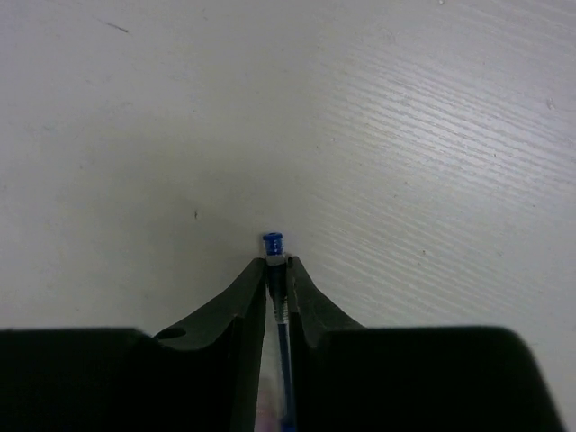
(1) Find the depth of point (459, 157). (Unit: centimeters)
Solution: 13.8 cm
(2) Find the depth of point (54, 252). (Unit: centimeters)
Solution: 15.5 cm
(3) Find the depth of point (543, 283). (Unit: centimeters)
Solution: 14.3 cm
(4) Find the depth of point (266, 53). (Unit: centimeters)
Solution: 13.7 cm
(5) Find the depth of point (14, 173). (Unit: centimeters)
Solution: 15.1 cm
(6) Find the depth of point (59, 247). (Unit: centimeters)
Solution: 15.4 cm
